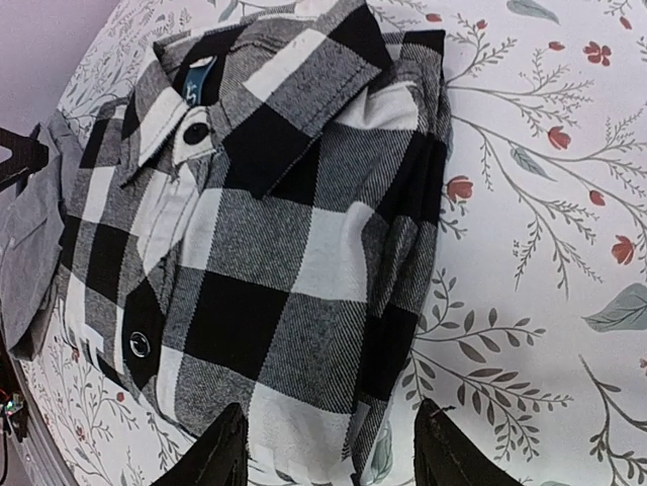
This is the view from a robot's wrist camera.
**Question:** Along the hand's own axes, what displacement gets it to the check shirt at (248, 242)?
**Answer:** Looks like 3.1 cm left, 3.0 cm up and 5.8 cm forward.

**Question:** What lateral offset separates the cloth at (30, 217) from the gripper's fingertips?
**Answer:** About 31.3 cm left.

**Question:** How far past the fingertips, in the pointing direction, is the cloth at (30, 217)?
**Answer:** Looks like 19.7 cm.

